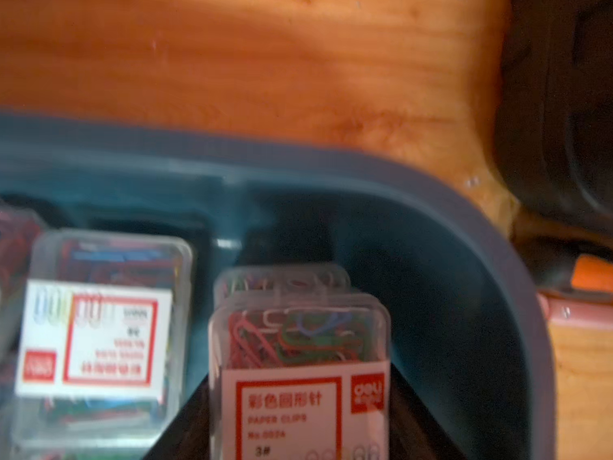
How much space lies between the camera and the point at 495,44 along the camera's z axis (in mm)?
136

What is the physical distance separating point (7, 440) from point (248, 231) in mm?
106

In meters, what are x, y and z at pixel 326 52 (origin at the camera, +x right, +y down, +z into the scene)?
(0.009, -0.079, 0.129)

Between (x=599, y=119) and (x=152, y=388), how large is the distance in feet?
0.56

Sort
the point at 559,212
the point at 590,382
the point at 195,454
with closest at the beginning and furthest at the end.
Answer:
the point at 195,454 → the point at 559,212 → the point at 590,382

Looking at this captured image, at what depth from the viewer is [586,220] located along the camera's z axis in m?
0.11

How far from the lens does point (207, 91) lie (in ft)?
0.41

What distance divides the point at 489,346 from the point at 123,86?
0.540 ft

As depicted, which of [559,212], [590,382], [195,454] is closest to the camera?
[195,454]

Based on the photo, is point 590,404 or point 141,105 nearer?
point 141,105

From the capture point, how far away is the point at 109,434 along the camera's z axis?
0.326ft

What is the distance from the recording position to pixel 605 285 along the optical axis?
11.8cm

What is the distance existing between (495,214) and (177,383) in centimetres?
16.1

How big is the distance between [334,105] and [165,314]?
0.363ft

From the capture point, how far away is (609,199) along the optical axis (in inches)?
3.71

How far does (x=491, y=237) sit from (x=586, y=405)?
0.16 m

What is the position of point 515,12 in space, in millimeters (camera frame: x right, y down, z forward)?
(96, -94, 125)

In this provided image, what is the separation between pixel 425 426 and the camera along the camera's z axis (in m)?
0.07

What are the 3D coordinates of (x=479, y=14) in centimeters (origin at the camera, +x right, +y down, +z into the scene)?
(8.6, -10.1, 13.5)

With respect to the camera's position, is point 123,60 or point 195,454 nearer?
point 195,454

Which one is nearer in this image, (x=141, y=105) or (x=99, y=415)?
(x=99, y=415)

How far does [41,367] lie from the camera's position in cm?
9.3

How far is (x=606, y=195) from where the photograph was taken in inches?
3.70
